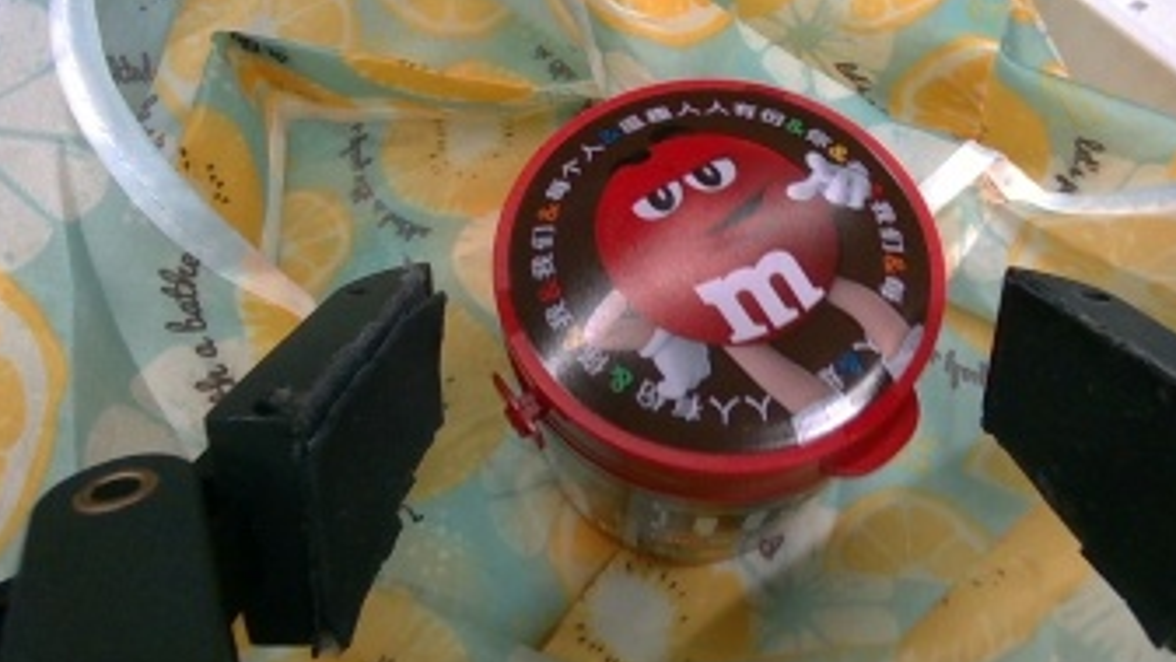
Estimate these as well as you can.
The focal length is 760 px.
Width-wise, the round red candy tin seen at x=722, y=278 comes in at 7 centimetres.
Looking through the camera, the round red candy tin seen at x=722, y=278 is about 10 centimetres away.
